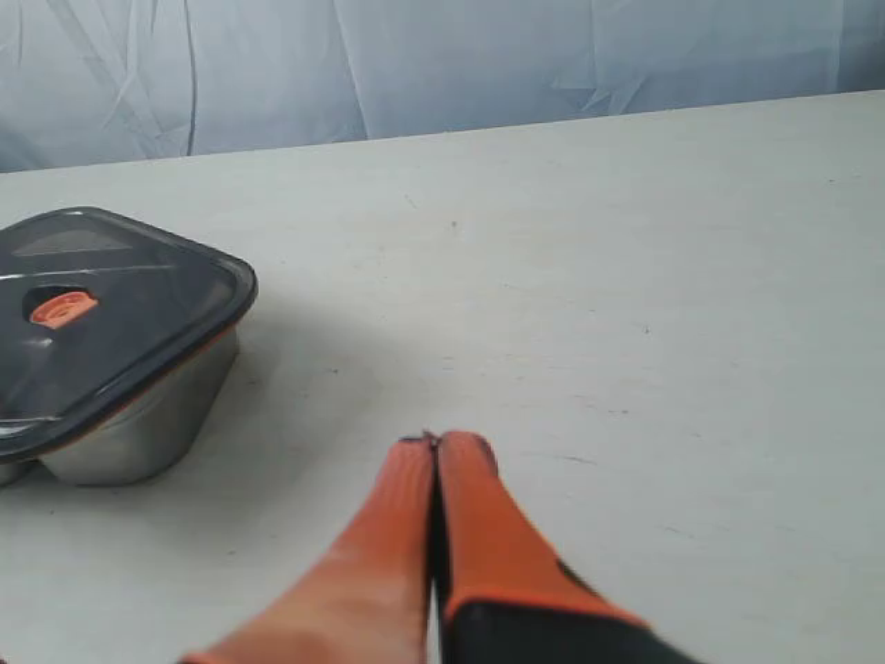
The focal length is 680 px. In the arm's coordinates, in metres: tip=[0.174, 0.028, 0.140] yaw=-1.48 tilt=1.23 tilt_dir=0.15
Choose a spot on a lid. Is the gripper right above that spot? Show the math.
Lid: at (112, 298)
Spot straight below the gripper: below the image
Gap right in the image ≈ -0.188 m
Gap up in the image ≈ 0.207 m
Image right, in the arm's axes = (cos(yaw), sin(yaw)) = (cos(-1.48), sin(-1.48)) = (0.091, -0.996)
Image up, in the arm's axes = (-sin(yaw), cos(yaw)) = (0.996, 0.091)
Move = gap right × image right + gap up × image up = -0.188 × (0.091, -0.996) + 0.207 × (0.996, 0.091) = (0.189, 0.206) m
Target = tip + move = (0.174, 0.028) + (0.189, 0.206) = (0.363, 0.234) m
Distance to move = √(0.189² + 0.206²) = 0.280 m
Lined up (within 0.02 m)? 0.280 ≥ 0.02, so no
